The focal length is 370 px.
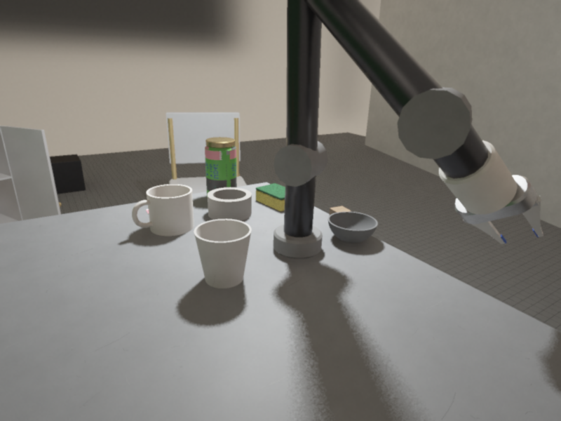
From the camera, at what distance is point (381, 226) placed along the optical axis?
2.83 metres

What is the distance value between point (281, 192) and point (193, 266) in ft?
1.13

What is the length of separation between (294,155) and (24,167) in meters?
1.86

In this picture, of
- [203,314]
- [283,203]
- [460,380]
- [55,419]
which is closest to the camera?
[55,419]

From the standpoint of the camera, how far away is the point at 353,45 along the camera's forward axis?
0.46 m

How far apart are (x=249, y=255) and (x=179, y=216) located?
17.0 cm

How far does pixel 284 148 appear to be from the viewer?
0.61 metres

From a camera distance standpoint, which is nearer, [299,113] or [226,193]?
[299,113]

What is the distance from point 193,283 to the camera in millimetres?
586

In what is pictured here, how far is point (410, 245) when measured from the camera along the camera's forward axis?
2.54 m

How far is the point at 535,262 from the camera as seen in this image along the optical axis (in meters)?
2.36

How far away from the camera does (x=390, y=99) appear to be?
16.82 inches

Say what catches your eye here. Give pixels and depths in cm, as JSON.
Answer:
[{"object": "bowl", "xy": [352, 223], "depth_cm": 78.6}, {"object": "sponge", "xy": [271, 196], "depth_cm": 89.5}, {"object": "mug", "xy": [167, 210], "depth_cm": 72.3}]

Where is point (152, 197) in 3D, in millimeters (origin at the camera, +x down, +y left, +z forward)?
(-25, 248, 719)

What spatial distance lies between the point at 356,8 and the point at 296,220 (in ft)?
1.12

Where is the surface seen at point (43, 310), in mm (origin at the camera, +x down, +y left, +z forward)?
(138, 326, 511)

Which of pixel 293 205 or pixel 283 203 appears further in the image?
pixel 283 203

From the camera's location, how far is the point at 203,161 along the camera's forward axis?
2250 mm
